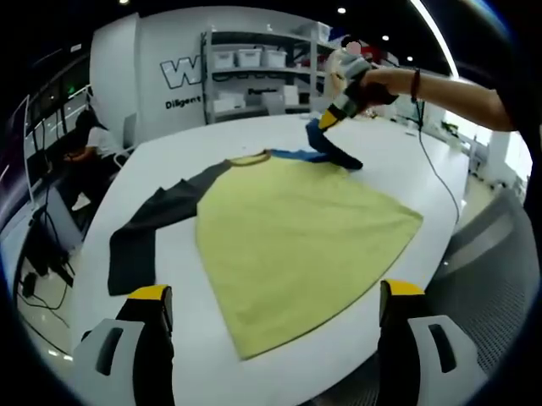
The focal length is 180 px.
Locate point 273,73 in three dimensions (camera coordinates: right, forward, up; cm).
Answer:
(-1.2, 246.1, 218.3)

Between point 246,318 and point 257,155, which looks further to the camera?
point 257,155

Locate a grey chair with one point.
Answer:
(494,262)

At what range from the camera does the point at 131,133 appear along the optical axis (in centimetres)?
146.6

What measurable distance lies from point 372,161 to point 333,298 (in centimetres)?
45.6

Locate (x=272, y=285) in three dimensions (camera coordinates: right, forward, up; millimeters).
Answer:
(-3, 189, -94)

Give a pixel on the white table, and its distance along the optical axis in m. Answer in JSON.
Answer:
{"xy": [170, 255], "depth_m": 0.219}

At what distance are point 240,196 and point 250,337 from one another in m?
0.24

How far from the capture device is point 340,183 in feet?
1.22

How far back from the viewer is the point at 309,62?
2.14m

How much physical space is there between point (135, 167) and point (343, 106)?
686 millimetres

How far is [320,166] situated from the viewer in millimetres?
438

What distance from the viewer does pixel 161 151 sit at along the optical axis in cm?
62.0

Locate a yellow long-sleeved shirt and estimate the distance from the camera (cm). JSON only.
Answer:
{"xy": [296, 232], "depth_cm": 25.8}

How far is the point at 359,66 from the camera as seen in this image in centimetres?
24.7

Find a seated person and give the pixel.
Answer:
[94, 140]

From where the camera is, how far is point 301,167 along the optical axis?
16.93 inches

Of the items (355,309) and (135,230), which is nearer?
(355,309)

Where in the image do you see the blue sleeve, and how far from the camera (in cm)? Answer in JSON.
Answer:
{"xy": [327, 145], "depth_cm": 39.2}

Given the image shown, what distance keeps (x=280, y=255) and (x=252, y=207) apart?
11.0 cm

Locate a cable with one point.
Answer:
[441,178]

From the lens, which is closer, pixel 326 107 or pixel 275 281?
pixel 275 281

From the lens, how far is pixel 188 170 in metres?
0.44
